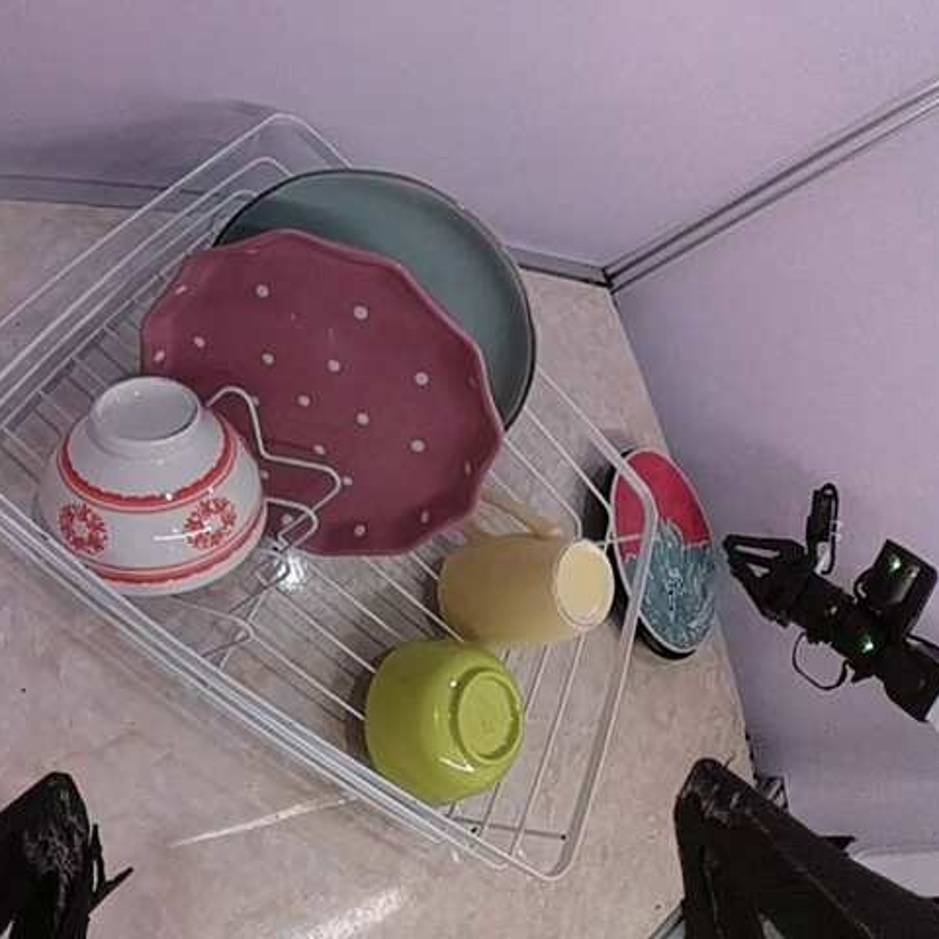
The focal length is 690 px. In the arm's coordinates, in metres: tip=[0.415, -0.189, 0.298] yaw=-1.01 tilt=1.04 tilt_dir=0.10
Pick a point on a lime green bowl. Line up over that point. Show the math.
Lime green bowl: pixel (445, 718)
Going straight down, the gripper lands at: (42, 764)
Offset right in the picture ≈ 0.208 m
Offset up in the picture ≈ 0.034 m
Picture right, in the arm's axes = (cos(yaw), sin(yaw)) = (cos(-1.01), sin(-1.01)) = (0.532, -0.847)
Picture up, in the arm's axes = (-sin(yaw), cos(yaw)) = (0.847, 0.532)
Move = offset right × picture right + offset up × picture up = 0.208 × (0.532, -0.847) + 0.034 × (0.847, 0.532) = (0.139, -0.158) m
Target = tip + move = (0.415, -0.189) + (0.139, -0.158) = (0.554, -0.347) m
Distance to move = √(0.139² + (-0.158)²) = 0.210 m
Already lined up (within 0.02 m)? 0.210 ≥ 0.02, so no
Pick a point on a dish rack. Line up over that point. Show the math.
Dish rack: pixel (276, 644)
Going straight down, the gripper lands at: (42, 764)
Offset right in the picture ≈ 0.136 m
Offset up in the picture ≈ 0.082 m
Picture right, in the arm's axes = (cos(yaw), sin(yaw)) = (cos(-1.01), sin(-1.01)) = (0.532, -0.847)
Picture up, in the arm's axes = (-sin(yaw), cos(yaw)) = (0.847, 0.532)
Move = offset right × picture right + offset up × picture up = 0.136 × (0.532, -0.847) + 0.082 × (0.847, 0.532) = (0.142, -0.072) m
Target = tip + move = (0.415, -0.189) + (0.142, -0.072) = (0.557, -0.261) m
Distance to move = √(0.142² + (-0.072)²) = 0.159 m
Already lined up (within 0.02 m)? 0.159 ≥ 0.02, so no
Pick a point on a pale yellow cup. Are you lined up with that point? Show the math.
Pale yellow cup: pixel (533, 587)
Going straight down, the gripper lands at: (42, 764)
Offset right in the picture ≈ 0.253 m
Offset up in the picture ≈ 0.111 m
Picture right, in the arm's axes = (cos(yaw), sin(yaw)) = (cos(-1.01), sin(-1.01)) = (0.532, -0.847)
Picture up, in the arm's axes = (-sin(yaw), cos(yaw)) = (0.847, 0.532)
Move = offset right × picture right + offset up × picture up = 0.253 × (0.532, -0.847) + 0.111 × (0.847, 0.532) = (0.229, -0.155) m
Target = tip + move = (0.415, -0.189) + (0.229, -0.155) = (0.644, -0.344) m
Distance to move = √(0.229² + (-0.155)²) = 0.277 m
Lined up (within 0.02 m)? 0.277 ≥ 0.02, so no
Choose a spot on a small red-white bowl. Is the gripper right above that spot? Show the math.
Small red-white bowl: pixel (149, 488)
Going straight down, the gripper lands at: (42, 764)
Offset right in the picture ≈ 0.013 m
Offset up in the picture ≈ 0.117 m
Picture right, in the arm's axes = (cos(yaw), sin(yaw)) = (cos(-1.01), sin(-1.01)) = (0.532, -0.847)
Picture up, in the arm's axes = (-sin(yaw), cos(yaw)) = (0.847, 0.532)
Move = offset right × picture right + offset up × picture up = 0.013 × (0.532, -0.847) + 0.117 × (0.847, 0.532) = (0.106, 0.051) m
Target = tip + move = (0.415, -0.189) + (0.106, 0.051) = (0.521, -0.138) m
Distance to move = √(0.106² + 0.051²) = 0.118 m
Lined up (within 0.02 m)? 0.118 ≥ 0.02, so no
